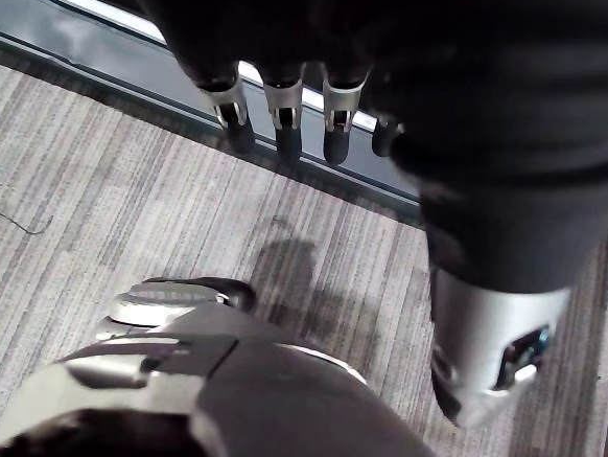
The camera sees pixel (x=359, y=267) at a depth of 22.8 inches.
By my estimate, pixel (x=52, y=50) is 18.5 inches from the camera.
When pixel (x=389, y=272) and pixel (x=448, y=317) are compared by distance to the camera, the closer is pixel (x=448, y=317).
